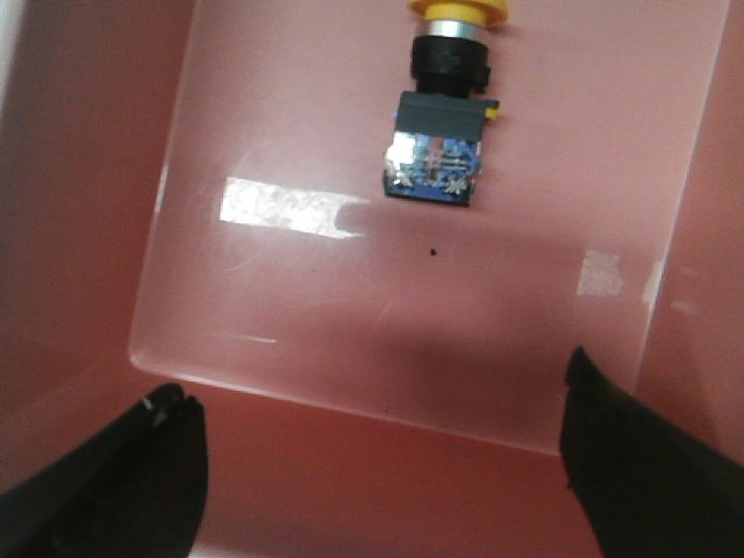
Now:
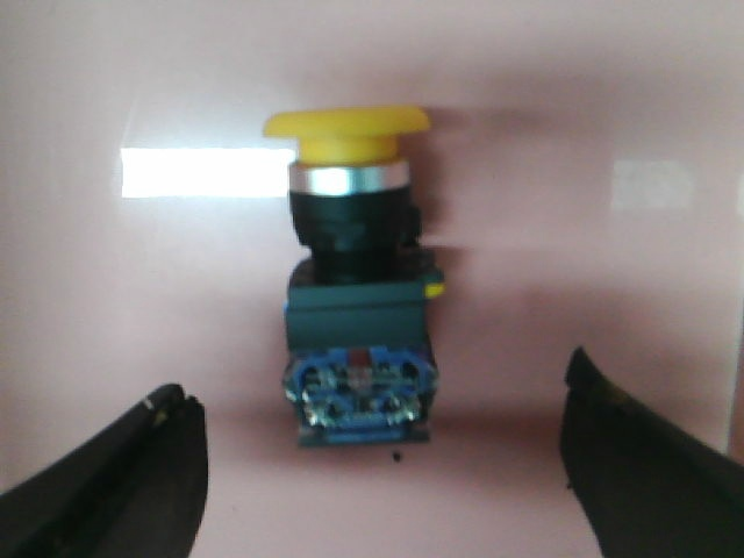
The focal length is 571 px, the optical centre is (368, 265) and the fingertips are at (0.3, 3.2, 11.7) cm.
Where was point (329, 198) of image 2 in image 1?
[442, 37]
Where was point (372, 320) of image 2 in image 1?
[450, 120]
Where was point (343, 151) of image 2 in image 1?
[457, 11]
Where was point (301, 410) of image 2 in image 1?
[392, 174]
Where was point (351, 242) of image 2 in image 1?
[450, 69]
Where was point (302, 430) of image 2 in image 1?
[390, 185]
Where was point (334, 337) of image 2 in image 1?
[424, 127]
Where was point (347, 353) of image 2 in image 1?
[429, 139]
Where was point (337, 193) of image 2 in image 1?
[448, 35]
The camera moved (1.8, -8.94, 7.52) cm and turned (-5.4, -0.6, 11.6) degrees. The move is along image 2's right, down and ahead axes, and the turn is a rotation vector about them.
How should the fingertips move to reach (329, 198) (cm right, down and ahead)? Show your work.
Match in image 1: (442, 37)
Lens distortion: small
Without the rotation = (442, 37) rotated by (5.4, 0.6, -11.6) degrees = (396, -40)
Disparity in y = -40 - 198 = -238 px
Pixels from centre = -40 - 265 = -305 px
Depth = (focal length × move down - pixels from centre × move ahead) / disparity = (571 × (-8.94) - (-305) × 7.52) / (-238) = (-5104.74 - (-2293.6)) / (-238) = -2811.14 / (-238) = 11.8 cm
Right of the camera = (x - centre x) × depth / focal length = (329 - 368) × 11.8 / 571 = -0.8 cm
Down from the camera = (y - centre y) × depth / focal length = (198 - 265) × 11.8 / 571 = -1.4 cm
Offset = (right, down, depth) - fingertips = (-0.8, -1.4, 11.8) - (0.3, 3.2, 11.7) = (-1.1, -4.6, 0.1) cm
If I closed now, would that point be between the fingertips? no
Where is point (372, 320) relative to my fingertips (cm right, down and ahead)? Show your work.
Match in image 1: (450, 120)
Lens distortion: small
Without the rotation = (450, 120) rotated by (5.4, 0.6, -11.6) degrees = (421, 46)
Disparity in y = 46 - 320 = -274 px
Pixels from centre = 46 - 265 = -219 px
Depth = (focal length × move down - pixels from centre × move ahead) / disparity = (571 × (-8.94) - (-219) × 7.52) / (-274) = (-5104.74 - (-1646.88)) / (-274) = -3457.86 / (-274) = 12.6 cm
Right of the camera = (x - centre x) × depth / focal length = (372 - 368) × 12.6 / 571 = 0.1 cm
Down from the camera = (y - centre y) × depth / focal length = (320 - 265) × 12.6 / 571 = 1.2 cm
Offset = (right, down, depth) - fingertips = (0.1, 1.2, 12.6) - (0.3, 3.2, 11.7) = (-0.2, -2.0, 0.9) cm
If I closed now, would that point be between the fingertips? no
